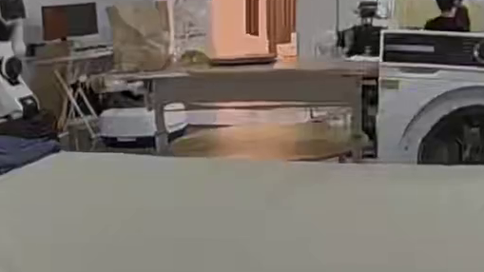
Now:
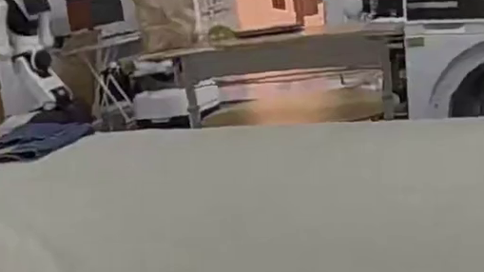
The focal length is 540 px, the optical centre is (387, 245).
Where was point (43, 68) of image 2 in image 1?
[13, 76]
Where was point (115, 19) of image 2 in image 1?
[89, 32]
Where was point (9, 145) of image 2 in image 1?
out of view
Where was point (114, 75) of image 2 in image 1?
[83, 89]
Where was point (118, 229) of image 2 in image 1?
[82, 261]
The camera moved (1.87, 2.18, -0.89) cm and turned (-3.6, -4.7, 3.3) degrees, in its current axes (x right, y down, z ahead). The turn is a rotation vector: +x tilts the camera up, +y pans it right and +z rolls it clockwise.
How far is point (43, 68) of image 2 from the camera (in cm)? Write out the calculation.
Same point in image 1: (13, 76)
Lens distortion: too large to triangulate
Depth ≈ 333.5 cm
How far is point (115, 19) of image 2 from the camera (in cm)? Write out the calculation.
Same point in image 1: (89, 32)
Lens distortion: too large to triangulate
Depth ≈ 503.9 cm
